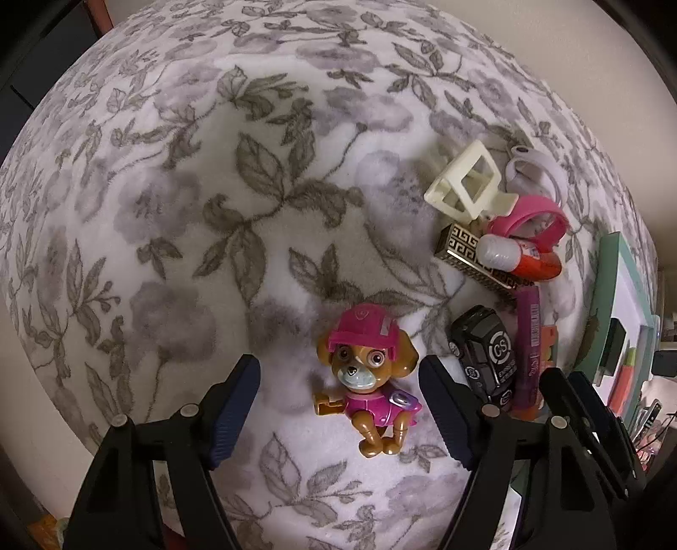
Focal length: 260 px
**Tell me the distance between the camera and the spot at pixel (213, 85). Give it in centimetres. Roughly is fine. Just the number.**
14

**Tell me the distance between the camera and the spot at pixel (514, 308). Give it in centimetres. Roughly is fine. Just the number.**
15

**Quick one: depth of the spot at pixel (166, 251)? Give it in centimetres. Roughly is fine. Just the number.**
13

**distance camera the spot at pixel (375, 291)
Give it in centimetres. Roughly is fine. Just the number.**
14

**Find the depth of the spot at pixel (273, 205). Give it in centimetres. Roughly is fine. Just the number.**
14

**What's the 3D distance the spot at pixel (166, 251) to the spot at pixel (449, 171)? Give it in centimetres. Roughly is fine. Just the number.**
17

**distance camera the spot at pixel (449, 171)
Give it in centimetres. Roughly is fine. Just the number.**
12

